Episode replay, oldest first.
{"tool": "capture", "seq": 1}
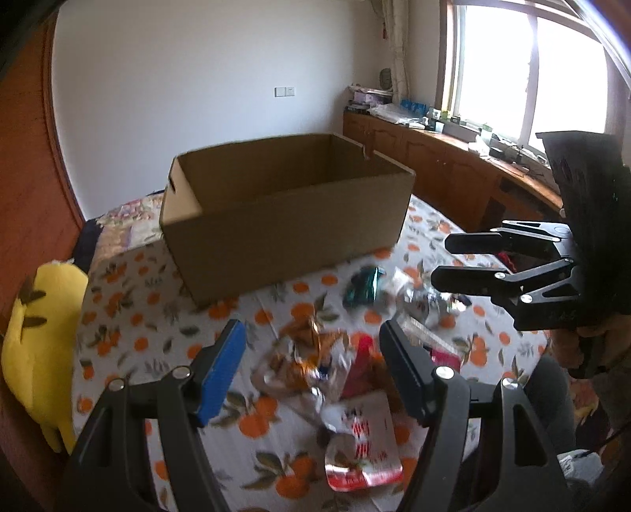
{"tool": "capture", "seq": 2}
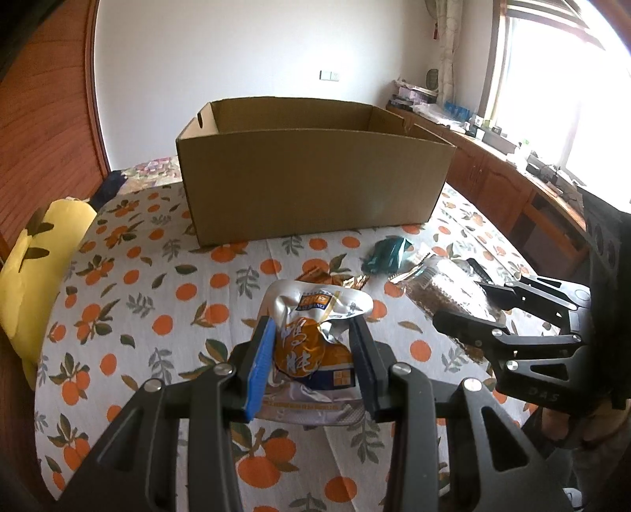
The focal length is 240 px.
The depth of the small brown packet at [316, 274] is 22.6cm.
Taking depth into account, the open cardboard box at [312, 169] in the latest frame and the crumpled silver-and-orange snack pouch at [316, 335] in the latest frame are 15.8cm apart.
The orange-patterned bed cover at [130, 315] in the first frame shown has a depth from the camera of 24.3cm.
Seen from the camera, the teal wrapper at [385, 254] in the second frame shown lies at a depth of 24.8cm.
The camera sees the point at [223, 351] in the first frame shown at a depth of 8.8cm.
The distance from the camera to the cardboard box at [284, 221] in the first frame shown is 24.0cm.
